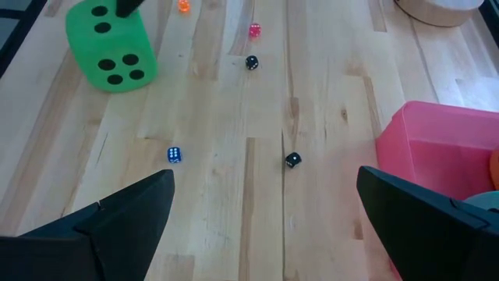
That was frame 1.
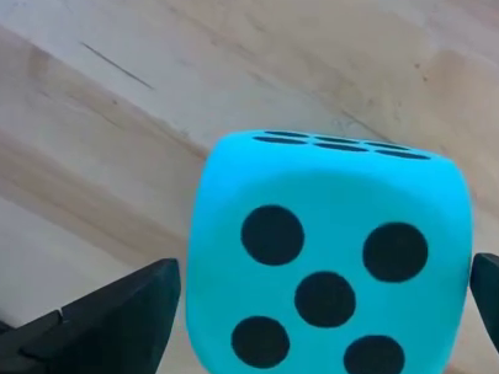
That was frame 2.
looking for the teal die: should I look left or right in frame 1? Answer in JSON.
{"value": "left"}
